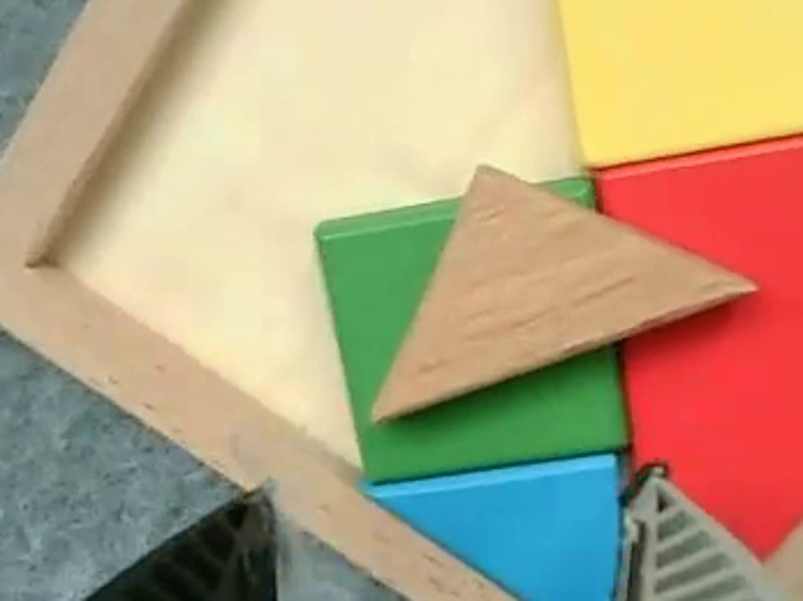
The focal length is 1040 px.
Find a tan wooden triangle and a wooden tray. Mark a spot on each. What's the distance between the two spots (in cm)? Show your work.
Tan wooden triangle: at (544, 278), depth: about 12.3 cm
Wooden tray: at (313, 35), depth: about 13.4 cm
Offset across the image: about 4.2 cm
Depth offset = 13.4 - 12.3 = 1.1 cm
Straight-line distance = sqrt(offset across the image^2 + depth offset^2) = sqrt(4.2^2 + 1.1^2) = 4.3 cm
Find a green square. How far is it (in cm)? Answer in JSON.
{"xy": [558, 410], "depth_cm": 13.6}
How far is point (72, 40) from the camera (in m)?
0.130
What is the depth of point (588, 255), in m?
0.122
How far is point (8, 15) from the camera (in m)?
0.139
